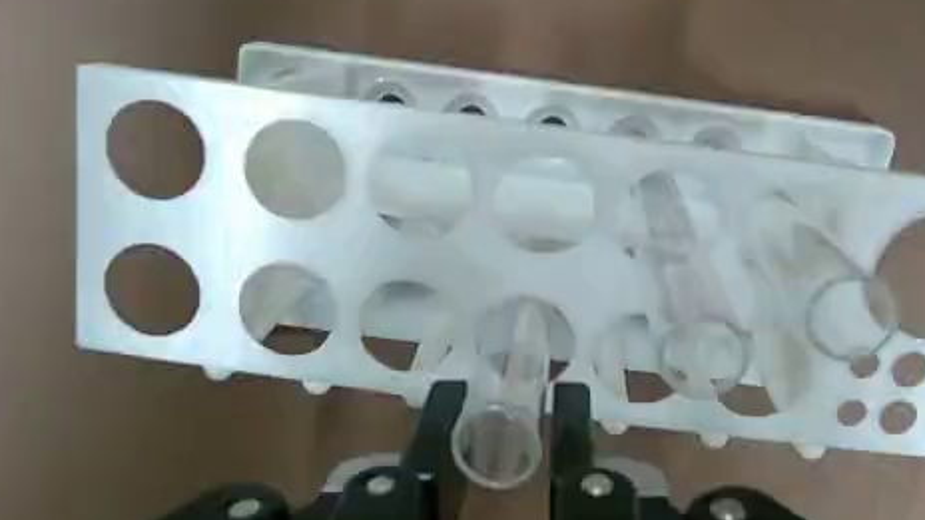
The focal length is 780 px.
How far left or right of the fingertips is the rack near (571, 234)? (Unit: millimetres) 12 mm to the right
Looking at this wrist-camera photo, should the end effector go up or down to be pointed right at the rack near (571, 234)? up
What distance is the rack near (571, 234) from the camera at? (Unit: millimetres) 177 mm
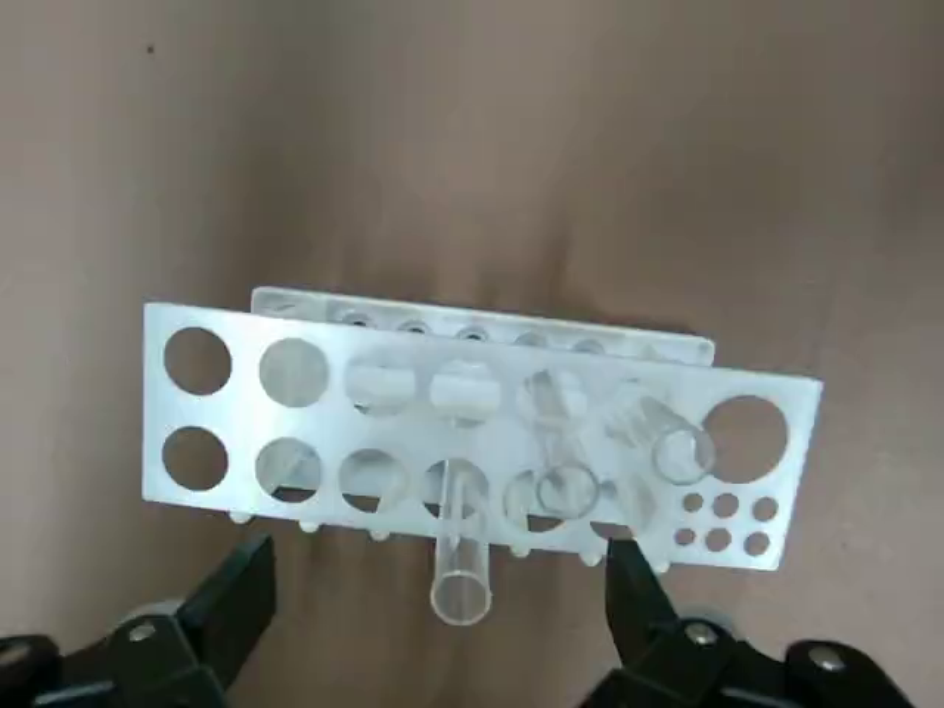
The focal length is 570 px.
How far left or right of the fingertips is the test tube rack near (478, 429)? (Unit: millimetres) 9 mm to the right
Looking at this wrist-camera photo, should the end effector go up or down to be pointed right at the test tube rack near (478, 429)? up
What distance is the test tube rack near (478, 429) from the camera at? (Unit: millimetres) 185 mm
